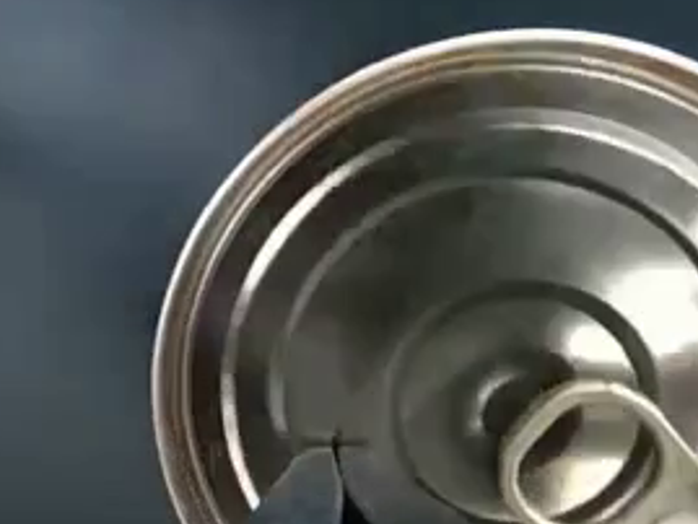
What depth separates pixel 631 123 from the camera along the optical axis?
0.134 m

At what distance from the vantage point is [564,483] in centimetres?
13.3

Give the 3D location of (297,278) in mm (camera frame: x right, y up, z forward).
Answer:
(-9, -3, 134)

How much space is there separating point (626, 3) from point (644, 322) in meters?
0.049

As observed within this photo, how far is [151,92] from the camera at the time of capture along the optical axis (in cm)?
14.1

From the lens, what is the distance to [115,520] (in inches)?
6.05

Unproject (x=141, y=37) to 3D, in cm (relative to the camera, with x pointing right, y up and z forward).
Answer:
(-3.4, 3.7, 13.9)

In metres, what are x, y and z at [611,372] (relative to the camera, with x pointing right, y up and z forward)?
(0.041, -0.018, 0.137)

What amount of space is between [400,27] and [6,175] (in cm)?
7.1

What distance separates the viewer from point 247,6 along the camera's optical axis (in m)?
0.138

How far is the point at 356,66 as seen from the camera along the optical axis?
140 millimetres

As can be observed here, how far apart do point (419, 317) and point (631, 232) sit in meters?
0.035

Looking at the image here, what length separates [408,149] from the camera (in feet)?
0.440

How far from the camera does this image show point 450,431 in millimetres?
135

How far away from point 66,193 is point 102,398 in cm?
3.8

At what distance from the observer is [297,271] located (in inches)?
5.28

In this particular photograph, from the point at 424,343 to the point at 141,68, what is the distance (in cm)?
6.5

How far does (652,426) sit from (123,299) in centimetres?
8.9
